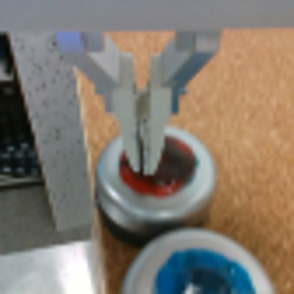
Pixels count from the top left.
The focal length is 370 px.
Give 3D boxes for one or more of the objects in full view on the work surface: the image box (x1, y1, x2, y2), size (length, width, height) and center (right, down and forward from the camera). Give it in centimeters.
- silver metal container: [98, 126, 217, 238], [6.5, 5.5, 3.9], [0.5, 2.6, 21.2] cm

